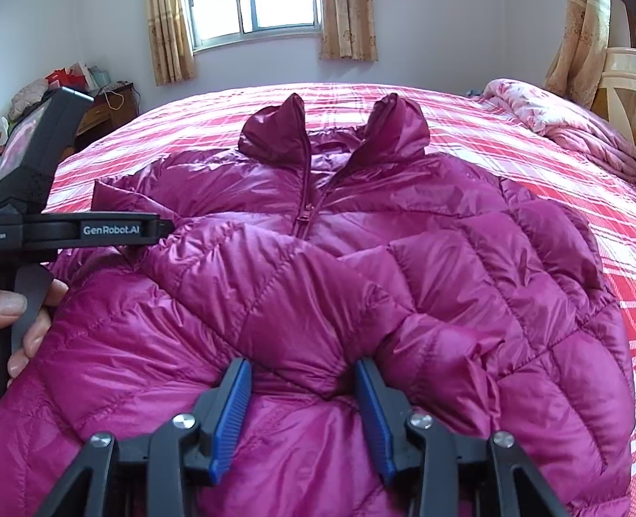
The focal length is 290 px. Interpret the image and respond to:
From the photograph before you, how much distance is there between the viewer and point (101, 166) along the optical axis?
0.42 metres

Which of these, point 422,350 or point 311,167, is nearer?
point 422,350

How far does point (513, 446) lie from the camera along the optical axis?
5.6cm

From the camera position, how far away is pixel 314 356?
112mm

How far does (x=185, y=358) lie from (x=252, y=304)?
38 millimetres

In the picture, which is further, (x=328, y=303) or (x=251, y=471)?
(x=328, y=303)

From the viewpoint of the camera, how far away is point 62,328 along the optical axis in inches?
4.16

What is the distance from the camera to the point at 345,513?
0.06 metres

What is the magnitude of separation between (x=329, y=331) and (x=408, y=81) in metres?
2.04

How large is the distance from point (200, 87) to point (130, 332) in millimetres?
2274

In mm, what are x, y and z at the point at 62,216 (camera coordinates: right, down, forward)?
(-121, -25, 98)

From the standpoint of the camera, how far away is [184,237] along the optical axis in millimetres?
157

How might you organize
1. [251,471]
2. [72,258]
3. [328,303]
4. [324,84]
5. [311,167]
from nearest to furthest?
[251,471], [328,303], [72,258], [311,167], [324,84]

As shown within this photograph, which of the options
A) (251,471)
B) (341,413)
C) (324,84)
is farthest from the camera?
(324,84)

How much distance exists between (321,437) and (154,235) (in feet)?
0.45

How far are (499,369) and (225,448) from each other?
104mm

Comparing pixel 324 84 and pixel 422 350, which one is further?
pixel 324 84

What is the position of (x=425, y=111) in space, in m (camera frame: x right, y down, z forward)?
(0.242, -0.336, 0.564)

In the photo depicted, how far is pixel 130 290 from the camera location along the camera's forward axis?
0.427ft

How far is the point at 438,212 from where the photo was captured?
0.585 ft

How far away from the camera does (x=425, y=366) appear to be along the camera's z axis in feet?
0.32

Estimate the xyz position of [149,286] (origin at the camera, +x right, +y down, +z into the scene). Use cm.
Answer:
(-8.8, 1.3, 13.4)

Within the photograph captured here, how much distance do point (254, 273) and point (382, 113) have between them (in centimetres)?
14.4
